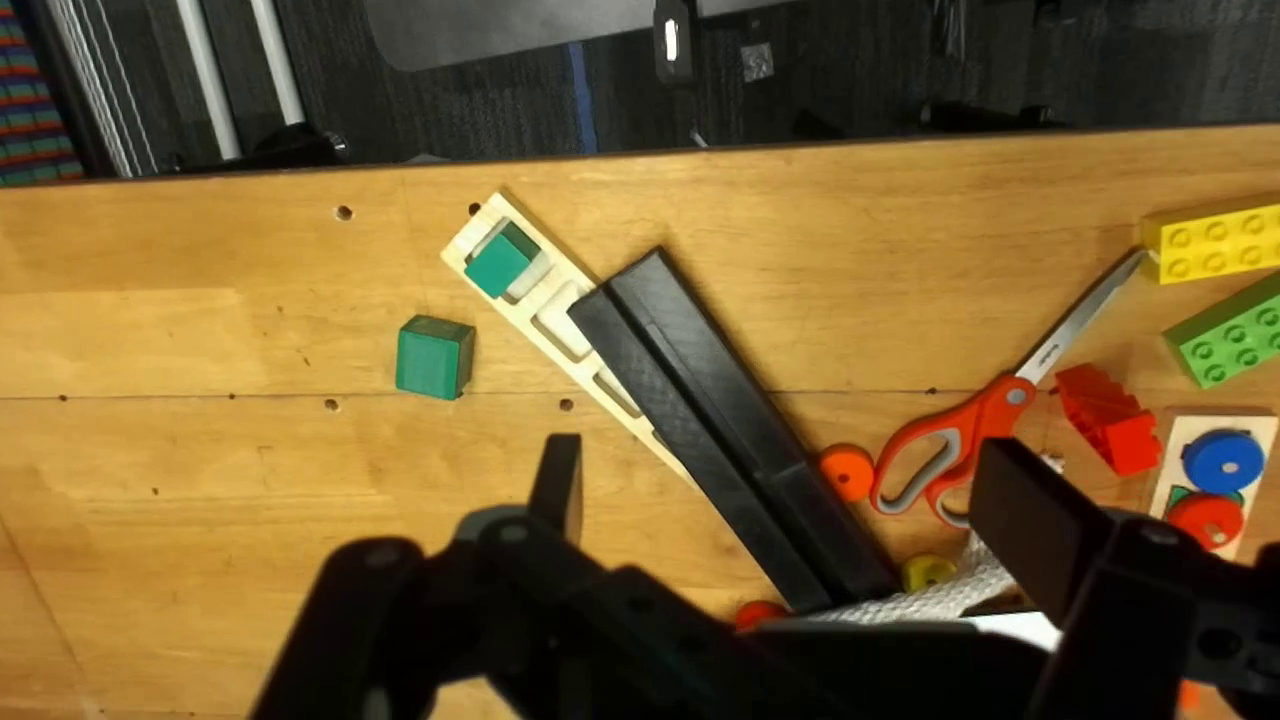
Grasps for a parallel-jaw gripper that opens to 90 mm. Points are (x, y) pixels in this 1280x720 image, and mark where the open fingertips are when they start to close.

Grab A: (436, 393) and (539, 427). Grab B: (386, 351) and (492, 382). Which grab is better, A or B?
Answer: B

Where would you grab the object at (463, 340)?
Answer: [[395, 340], [487, 362]]

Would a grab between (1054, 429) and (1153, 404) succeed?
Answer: Yes

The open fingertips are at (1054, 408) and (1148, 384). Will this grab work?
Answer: Yes

